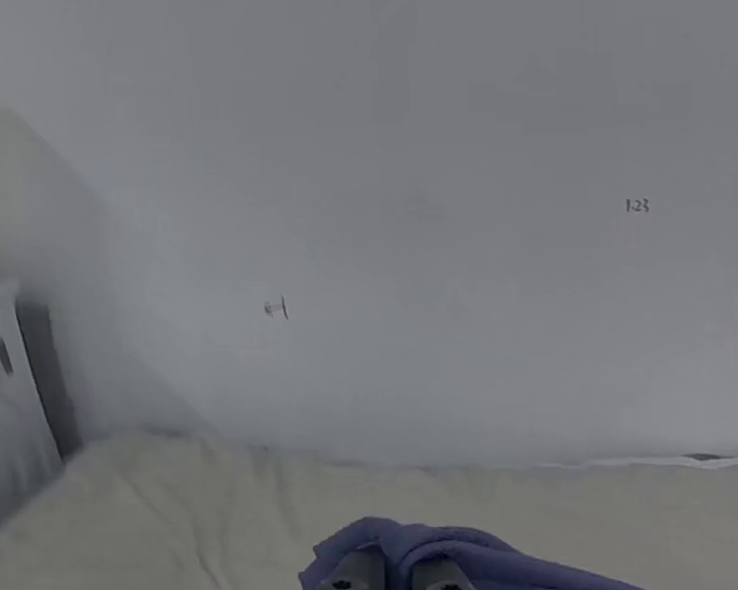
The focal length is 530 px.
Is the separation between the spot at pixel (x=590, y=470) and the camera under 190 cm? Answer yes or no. yes
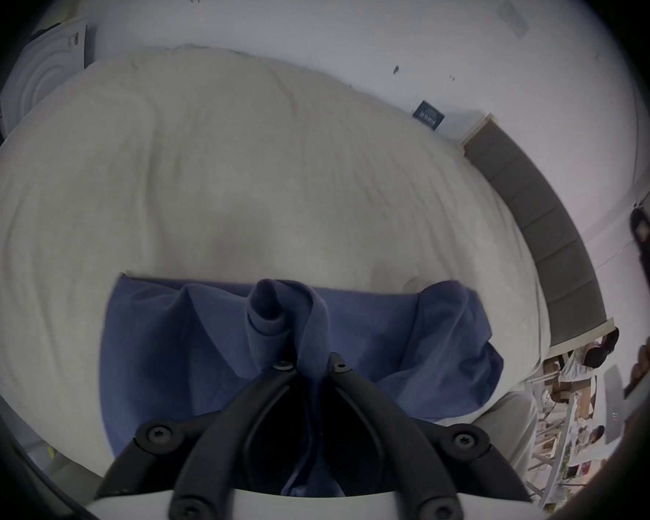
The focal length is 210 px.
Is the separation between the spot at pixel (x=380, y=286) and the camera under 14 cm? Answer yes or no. no
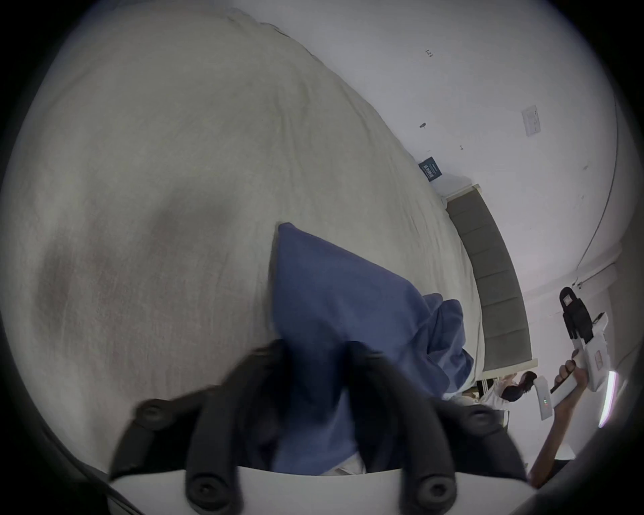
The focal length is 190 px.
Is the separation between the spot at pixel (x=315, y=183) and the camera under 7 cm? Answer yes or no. no
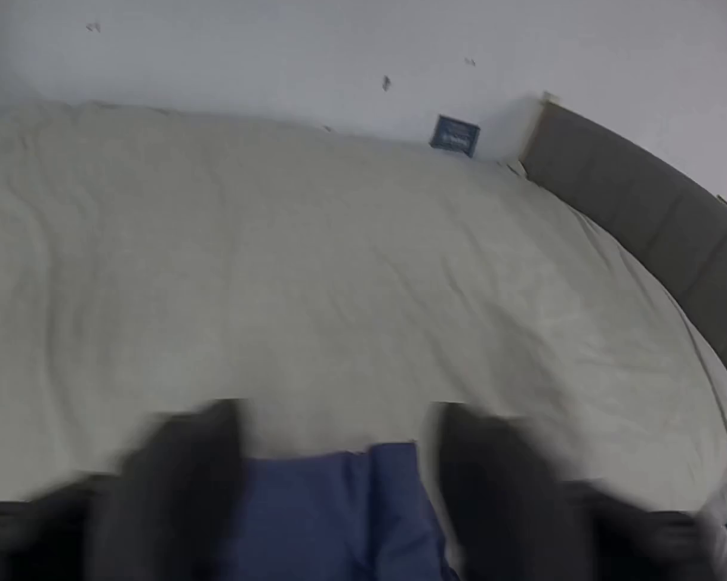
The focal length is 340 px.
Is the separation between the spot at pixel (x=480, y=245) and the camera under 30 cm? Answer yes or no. no
